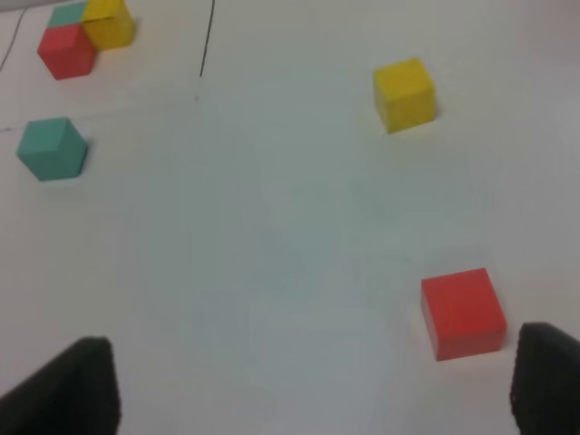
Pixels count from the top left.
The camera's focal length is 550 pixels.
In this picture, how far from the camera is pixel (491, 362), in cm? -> 32.2 cm.
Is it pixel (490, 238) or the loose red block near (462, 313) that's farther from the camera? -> Pixel (490, 238).
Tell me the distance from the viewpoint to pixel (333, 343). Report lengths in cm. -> 34.4 cm.
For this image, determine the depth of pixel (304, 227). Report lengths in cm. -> 39.9 cm.
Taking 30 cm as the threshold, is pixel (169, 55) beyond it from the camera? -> Yep.
